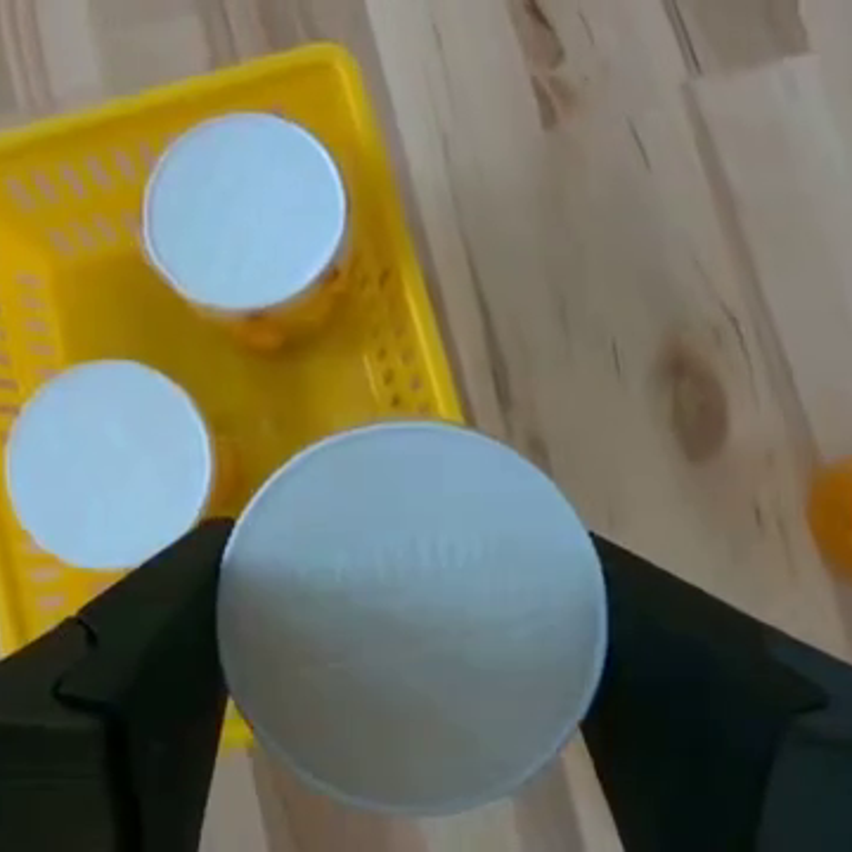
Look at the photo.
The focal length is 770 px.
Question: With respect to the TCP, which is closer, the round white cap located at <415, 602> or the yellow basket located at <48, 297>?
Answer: the round white cap

